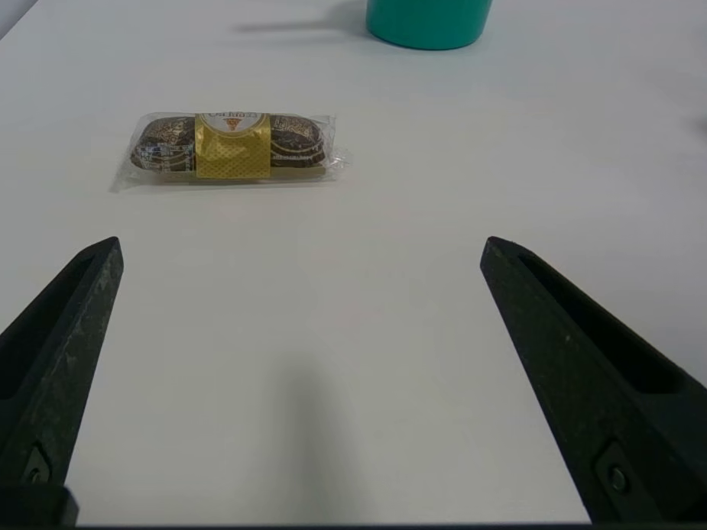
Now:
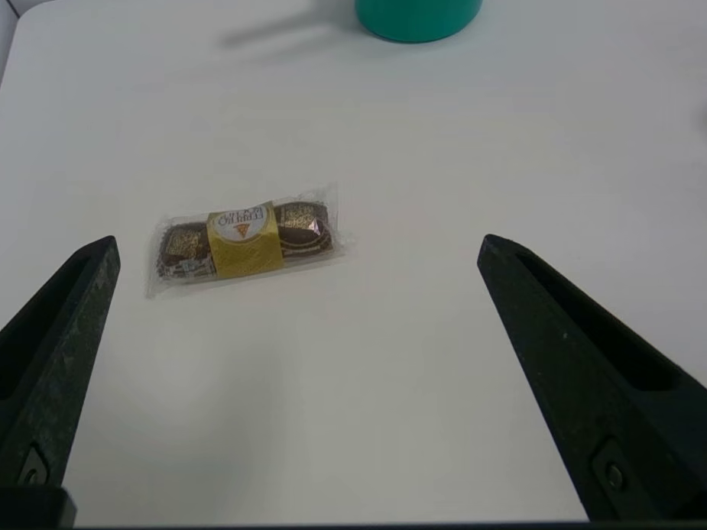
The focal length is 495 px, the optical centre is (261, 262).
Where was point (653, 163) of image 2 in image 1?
[650, 150]
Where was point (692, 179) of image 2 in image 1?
[690, 165]
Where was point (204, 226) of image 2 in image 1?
[192, 118]
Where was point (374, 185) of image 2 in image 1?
[372, 135]
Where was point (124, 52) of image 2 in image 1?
[140, 25]
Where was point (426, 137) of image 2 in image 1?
[426, 109]
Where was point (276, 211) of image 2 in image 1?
[271, 116]
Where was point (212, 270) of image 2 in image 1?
[191, 165]
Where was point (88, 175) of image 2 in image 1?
[77, 97]
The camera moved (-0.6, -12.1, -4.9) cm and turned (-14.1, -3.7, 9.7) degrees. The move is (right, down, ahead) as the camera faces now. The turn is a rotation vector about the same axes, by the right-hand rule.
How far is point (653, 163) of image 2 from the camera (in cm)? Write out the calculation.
Same point in image 1: (650, 150)
Lens distortion: small
Without the rotation = (650, 150) rotated by (14.1, 3.7, -9.7) degrees = (714, -82)
Parallax in y = -82 - 163 = -245 px
Pixels from centre = -82 - 262 = -344 px
Depth = (focal length * move down - pixels from centre * move ahead) / parallax = (495 * (-12.1) - (-344) * (-4.9)) / (-245) = (-5989.5 - 1685.6) / (-245) = -7675.1 / (-245) = 31.3 cm
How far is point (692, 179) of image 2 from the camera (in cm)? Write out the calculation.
Same point in image 1: (690, 165)
Lens distortion: small
Without the rotation = (690, 165) rotated by (14.1, 3.7, -9.7) degrees = (763, -72)
Parallax in y = -72 - 179 = -251 px
Pixels from centre = -72 - 262 = -334 px
Depth = (focal length * move down - pixels from centre * move ahead) / parallax = (495 * (-12.1) - (-334) * (-4.9)) / (-251) = (-5989.5 - 1636.6) / (-251) = -7626.1 / (-251) = 30.4 cm
